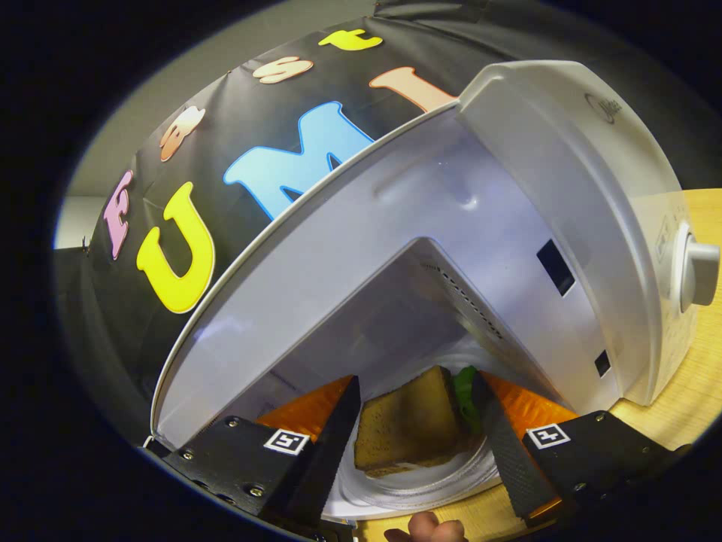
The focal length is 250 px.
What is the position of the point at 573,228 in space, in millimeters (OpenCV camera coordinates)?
(66, -17, 56)

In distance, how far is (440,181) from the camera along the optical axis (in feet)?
0.212

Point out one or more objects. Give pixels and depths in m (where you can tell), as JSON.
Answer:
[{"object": "microwave", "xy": [453, 226], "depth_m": 0.067}, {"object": "sandwich", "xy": [408, 424]}]

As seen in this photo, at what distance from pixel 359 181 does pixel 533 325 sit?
0.269ft

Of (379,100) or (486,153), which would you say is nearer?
(486,153)

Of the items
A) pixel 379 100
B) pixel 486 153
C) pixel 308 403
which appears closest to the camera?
pixel 486 153

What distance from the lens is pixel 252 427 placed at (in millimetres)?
72

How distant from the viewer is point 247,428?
0.229 ft

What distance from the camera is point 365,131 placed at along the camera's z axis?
0.480 metres

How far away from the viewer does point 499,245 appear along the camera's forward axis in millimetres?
67

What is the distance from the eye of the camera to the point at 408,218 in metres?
0.067

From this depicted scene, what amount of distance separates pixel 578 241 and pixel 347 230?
74 mm

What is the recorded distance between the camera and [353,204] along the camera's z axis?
0.218 feet

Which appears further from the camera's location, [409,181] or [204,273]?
[204,273]

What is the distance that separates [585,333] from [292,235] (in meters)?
0.121

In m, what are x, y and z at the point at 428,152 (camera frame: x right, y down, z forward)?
(0.018, -0.041, 0.063)

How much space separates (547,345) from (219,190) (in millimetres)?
682

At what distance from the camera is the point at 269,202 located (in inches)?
19.90
